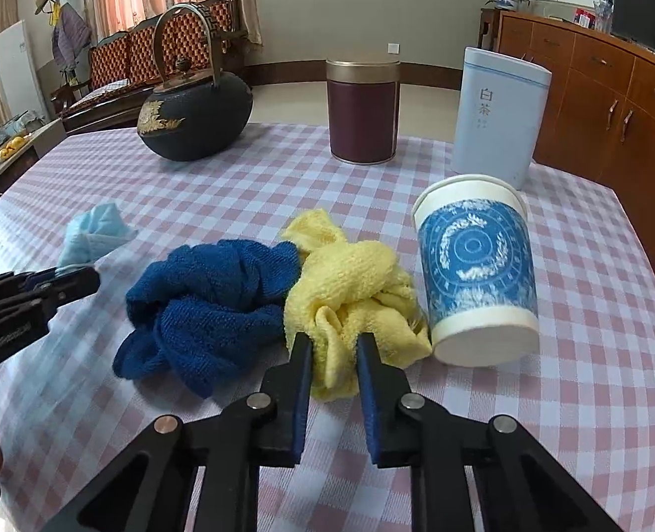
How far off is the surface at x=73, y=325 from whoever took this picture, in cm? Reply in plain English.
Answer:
The surface at x=73, y=325 appears at a camera distance of 17.1 centimeters.
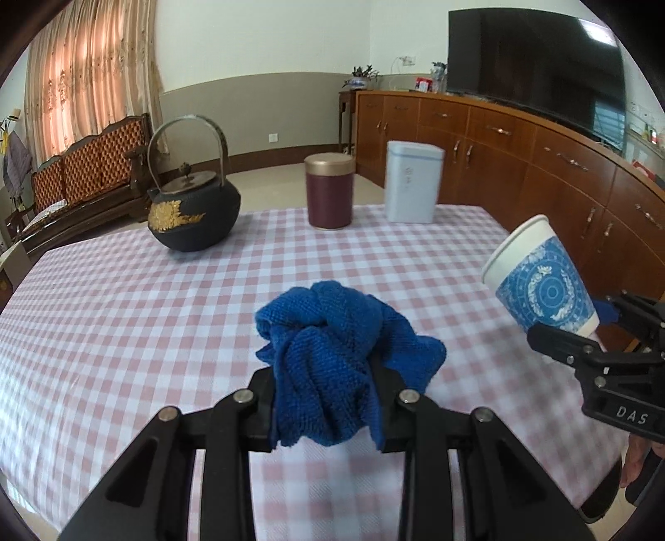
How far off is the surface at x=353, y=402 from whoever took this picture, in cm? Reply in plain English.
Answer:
The surface at x=353, y=402 appears at a camera distance of 8.9 centimeters.
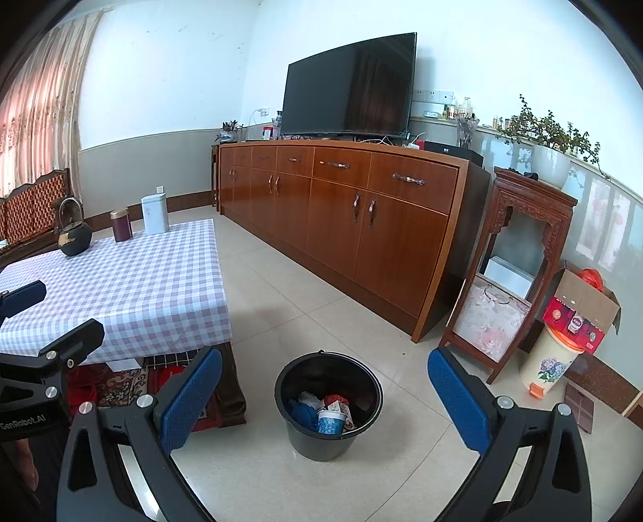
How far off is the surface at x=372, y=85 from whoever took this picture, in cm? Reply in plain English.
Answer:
The surface at x=372, y=85 appears at a camera distance of 104.7 centimeters.
